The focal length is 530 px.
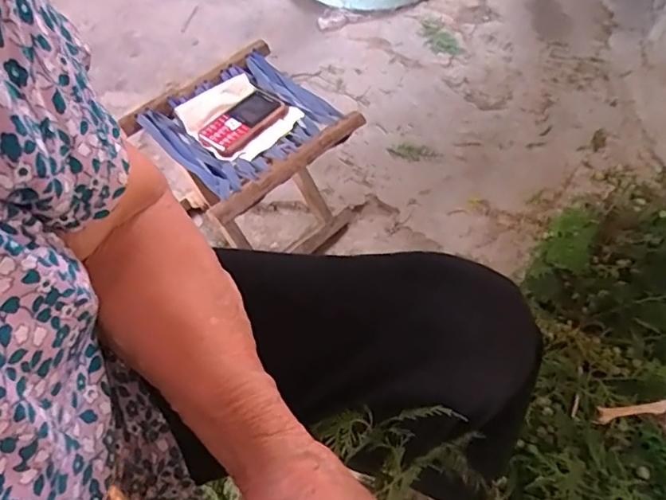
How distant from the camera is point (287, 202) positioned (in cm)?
93.6

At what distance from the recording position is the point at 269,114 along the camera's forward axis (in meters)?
0.722

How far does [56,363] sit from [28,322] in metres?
0.033

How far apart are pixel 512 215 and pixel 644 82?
1.502 ft

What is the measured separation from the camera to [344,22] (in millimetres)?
1208

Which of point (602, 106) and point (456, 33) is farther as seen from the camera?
point (456, 33)

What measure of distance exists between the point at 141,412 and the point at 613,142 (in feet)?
3.327

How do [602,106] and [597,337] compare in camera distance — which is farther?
[602,106]

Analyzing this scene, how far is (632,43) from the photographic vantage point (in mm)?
1121

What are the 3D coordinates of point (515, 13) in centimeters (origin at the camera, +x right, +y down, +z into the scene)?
(41.9, -54.5, 121.8)

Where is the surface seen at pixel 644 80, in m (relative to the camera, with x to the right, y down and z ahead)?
(0.638, -0.346, 1.084)

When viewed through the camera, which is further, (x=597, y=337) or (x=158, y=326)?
(x=597, y=337)

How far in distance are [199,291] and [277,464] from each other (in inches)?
4.06

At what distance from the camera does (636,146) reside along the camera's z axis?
3.325 ft

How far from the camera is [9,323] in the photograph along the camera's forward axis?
21.5cm

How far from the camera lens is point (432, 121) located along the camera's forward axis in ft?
3.459

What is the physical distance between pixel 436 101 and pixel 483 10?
342mm

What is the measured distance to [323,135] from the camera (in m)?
0.712

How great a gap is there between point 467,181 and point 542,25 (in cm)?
50.6

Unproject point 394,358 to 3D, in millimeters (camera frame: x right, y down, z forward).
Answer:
(37, 65, 315)

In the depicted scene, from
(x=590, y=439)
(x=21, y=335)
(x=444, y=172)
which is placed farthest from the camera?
(x=444, y=172)

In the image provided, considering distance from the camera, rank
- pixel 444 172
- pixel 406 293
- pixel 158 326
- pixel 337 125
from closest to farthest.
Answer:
pixel 158 326 < pixel 406 293 < pixel 337 125 < pixel 444 172

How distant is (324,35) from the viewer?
3.940 feet
